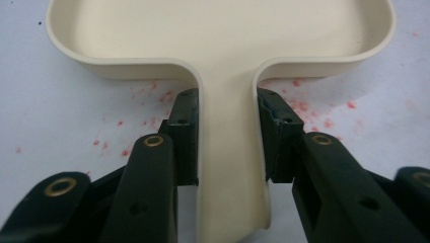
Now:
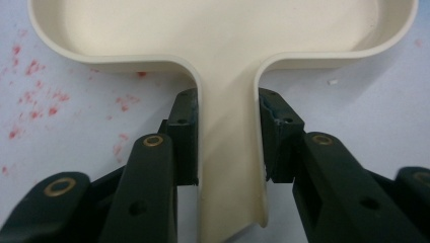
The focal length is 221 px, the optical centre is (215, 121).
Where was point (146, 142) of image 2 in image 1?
on the gripper
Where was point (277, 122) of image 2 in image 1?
on the gripper
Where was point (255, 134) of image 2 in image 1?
moved
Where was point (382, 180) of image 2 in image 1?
on the gripper
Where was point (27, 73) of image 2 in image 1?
[159, 99]
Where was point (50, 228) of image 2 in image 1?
on the gripper
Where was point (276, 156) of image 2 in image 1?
on the gripper
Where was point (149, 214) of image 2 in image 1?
on the gripper
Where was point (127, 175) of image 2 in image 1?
on the gripper
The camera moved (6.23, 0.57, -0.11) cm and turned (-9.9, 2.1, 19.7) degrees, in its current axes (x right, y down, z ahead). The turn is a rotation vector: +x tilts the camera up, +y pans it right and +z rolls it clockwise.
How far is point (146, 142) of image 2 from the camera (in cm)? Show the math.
In image 1: it moves with the camera, so can't triangulate
Depth ~ 6.8 cm
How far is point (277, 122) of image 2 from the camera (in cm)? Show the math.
In image 1: it moves with the camera, so can't triangulate
Depth ~ 7.5 cm
